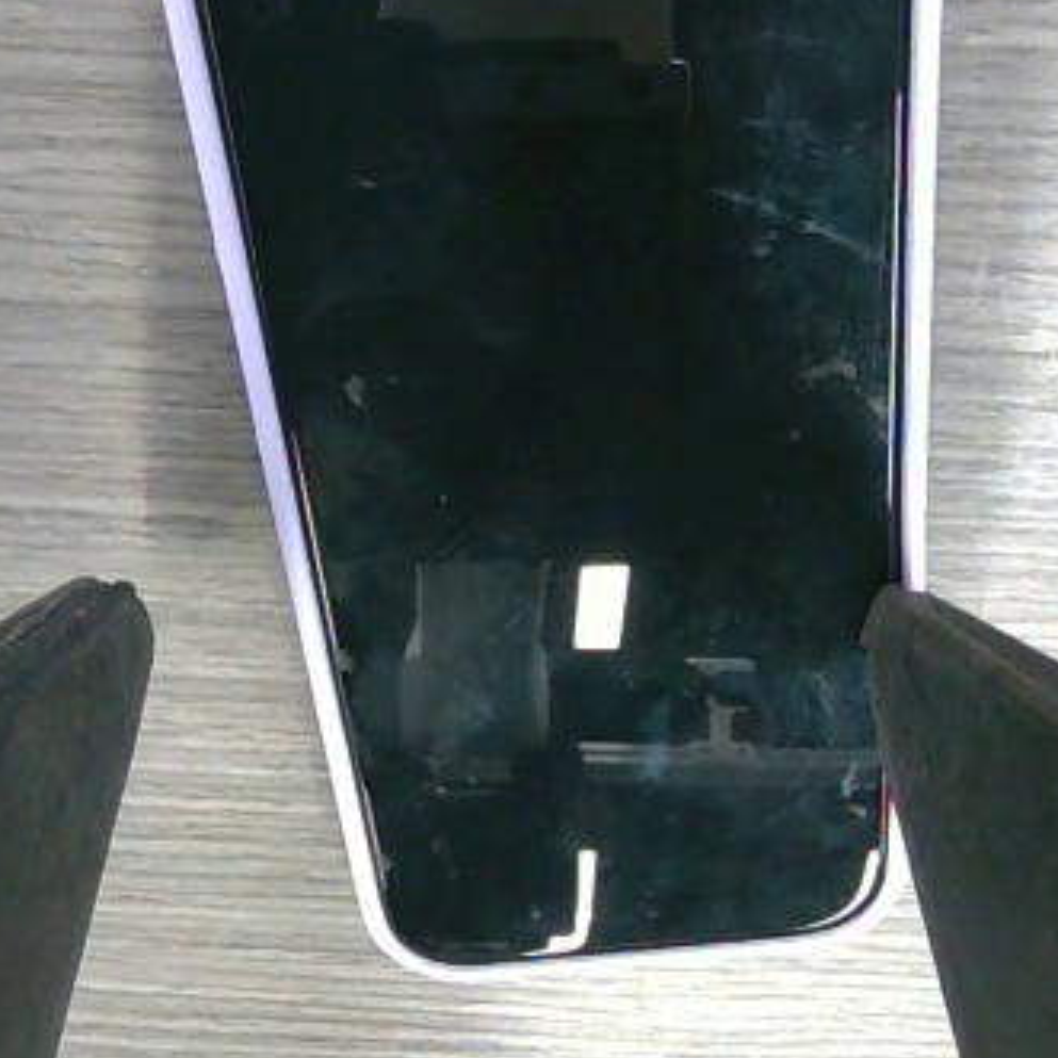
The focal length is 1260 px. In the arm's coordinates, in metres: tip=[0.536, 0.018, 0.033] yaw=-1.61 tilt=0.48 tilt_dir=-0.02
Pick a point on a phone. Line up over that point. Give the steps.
Phone: at (554, 43)
Going straight down, the gripper lands at: (506, 575)
Offset right in the image ≈ 0.005 m
Offset up in the image ≈ 0.064 m
Image right, in the arm's axes = (cos(yaw), sin(yaw)) = (cos(-1.61), sin(-1.61)) = (-0.039, -0.999)
Image up, in the arm's axes = (-sin(yaw), cos(yaw)) = (0.999, -0.039)
Move = offset right × image right + offset up × image up = 0.005 × (-0.039, -0.999) + 0.064 × (0.999, -0.039) = (0.064, -0.007) m
New position = tip + move = (0.536, 0.018) + (0.064, -0.007) = (0.600, 0.011) m
Length of the move = √(0.064² + (-0.007)²) = 0.064 m
Already lined up (within 0.02 m)? 0.064 ≥ 0.02, so no
